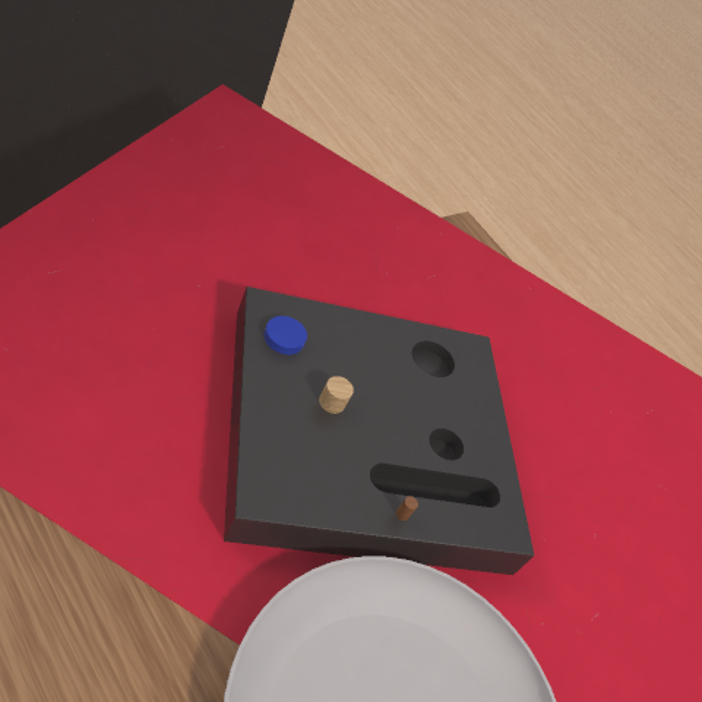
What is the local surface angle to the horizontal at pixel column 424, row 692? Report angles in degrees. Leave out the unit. 0
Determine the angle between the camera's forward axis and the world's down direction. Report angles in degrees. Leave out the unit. 45
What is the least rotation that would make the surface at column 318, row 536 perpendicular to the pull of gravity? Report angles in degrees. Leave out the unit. 89
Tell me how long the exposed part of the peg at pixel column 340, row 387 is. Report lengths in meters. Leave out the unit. 0.016
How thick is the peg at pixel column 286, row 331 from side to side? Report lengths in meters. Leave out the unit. 0.028
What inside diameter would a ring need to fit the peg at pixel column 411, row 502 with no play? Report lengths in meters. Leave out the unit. 0.008
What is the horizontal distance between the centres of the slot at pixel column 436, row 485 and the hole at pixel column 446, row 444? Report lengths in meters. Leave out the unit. 0.035
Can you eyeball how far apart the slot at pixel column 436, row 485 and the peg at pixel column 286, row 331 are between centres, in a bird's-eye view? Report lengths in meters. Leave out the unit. 0.141
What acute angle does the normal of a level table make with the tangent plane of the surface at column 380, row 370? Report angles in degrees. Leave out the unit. 90
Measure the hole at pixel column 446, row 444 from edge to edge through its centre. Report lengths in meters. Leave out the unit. 0.025
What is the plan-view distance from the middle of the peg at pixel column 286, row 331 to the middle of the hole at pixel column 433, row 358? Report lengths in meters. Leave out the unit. 0.111
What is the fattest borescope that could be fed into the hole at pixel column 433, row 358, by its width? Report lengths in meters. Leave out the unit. 0.033
